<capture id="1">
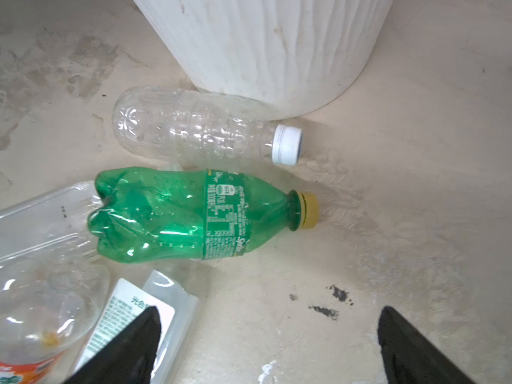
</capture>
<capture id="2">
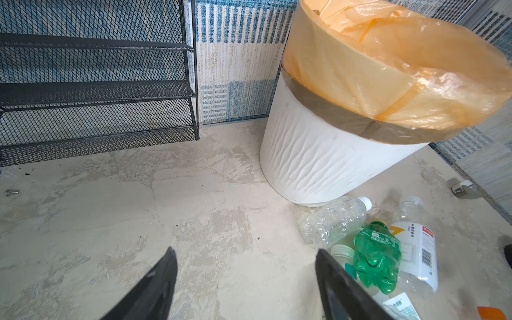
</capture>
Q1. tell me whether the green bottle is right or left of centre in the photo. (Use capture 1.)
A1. Left

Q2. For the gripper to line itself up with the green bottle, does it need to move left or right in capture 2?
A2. Right

